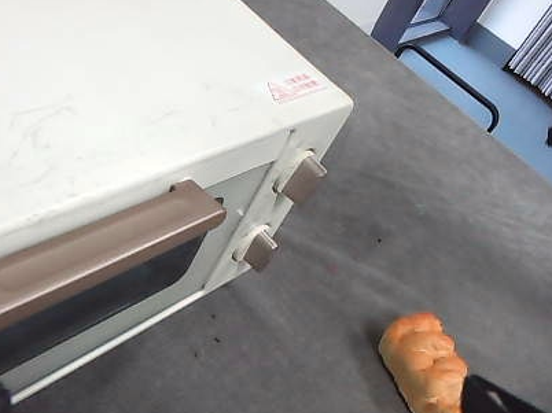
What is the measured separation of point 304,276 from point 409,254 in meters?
0.147

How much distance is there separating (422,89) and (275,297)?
0.539m

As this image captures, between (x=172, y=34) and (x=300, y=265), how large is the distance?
0.284m

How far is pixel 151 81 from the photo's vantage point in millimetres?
333

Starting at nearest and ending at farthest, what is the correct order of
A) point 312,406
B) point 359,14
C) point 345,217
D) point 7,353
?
point 7,353
point 312,406
point 345,217
point 359,14

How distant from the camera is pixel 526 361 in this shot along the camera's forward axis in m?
0.628

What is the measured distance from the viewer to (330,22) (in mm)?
1012

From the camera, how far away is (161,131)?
0.308 metres

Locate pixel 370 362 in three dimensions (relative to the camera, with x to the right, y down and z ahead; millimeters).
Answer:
(82, 137, 543)

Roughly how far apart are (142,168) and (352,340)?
1.079 ft

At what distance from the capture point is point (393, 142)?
829 mm

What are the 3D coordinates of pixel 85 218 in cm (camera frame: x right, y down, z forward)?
(-8.2, 0.5, 26.4)

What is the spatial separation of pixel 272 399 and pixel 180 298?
0.352 ft

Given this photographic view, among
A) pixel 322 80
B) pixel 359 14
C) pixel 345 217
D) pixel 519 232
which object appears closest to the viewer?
pixel 322 80

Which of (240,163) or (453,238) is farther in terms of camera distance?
(453,238)

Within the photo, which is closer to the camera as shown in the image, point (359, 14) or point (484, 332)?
point (484, 332)

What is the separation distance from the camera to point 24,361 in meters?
0.337

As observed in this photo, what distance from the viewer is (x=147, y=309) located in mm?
425

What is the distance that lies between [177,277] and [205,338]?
0.092 metres

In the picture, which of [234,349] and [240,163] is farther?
[234,349]

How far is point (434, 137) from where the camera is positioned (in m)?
0.881

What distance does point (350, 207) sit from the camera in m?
0.693

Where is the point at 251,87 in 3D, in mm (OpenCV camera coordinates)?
(-14, -70, 370)
